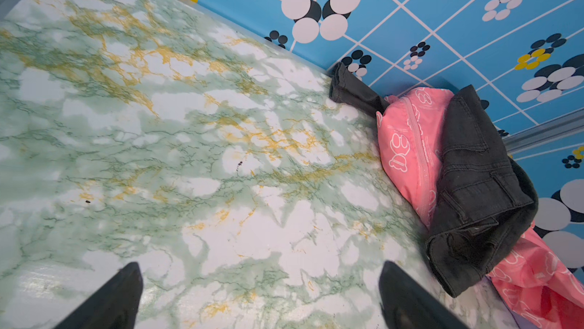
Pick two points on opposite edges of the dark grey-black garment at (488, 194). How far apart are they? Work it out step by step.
Physical span: about 18.0 cm
Endpoints: (436, 187), (537, 202)
Span in the image = sqrt((537 - 436)^2 + (202 - 187)^2) = 102 px
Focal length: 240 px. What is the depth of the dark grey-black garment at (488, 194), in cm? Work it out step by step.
Distance from the camera = focal length * physical span / span in the image = 240 * 18.0 / 102 = 42.4 cm
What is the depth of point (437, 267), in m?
0.41
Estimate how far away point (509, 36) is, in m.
0.48
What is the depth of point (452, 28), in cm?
48.2
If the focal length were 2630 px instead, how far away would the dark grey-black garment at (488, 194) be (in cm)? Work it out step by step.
Distance from the camera = focal length * physical span / span in the image = 2630 * 18.0 / 102 = 464.1 cm
